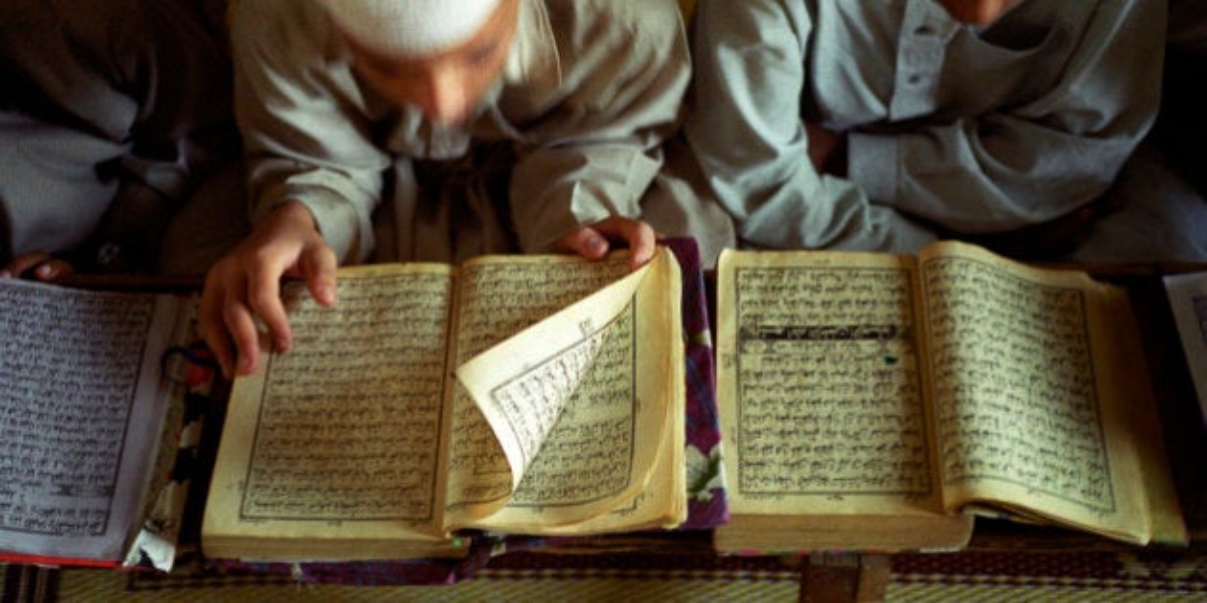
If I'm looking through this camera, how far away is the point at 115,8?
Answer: roughly 134.2cm
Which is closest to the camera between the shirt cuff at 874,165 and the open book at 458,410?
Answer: the open book
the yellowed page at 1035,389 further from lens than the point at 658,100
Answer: nope
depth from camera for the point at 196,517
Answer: roughly 100.7cm
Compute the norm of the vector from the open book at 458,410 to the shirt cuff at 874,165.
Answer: roughly 55.9cm
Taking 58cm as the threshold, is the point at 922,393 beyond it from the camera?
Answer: yep
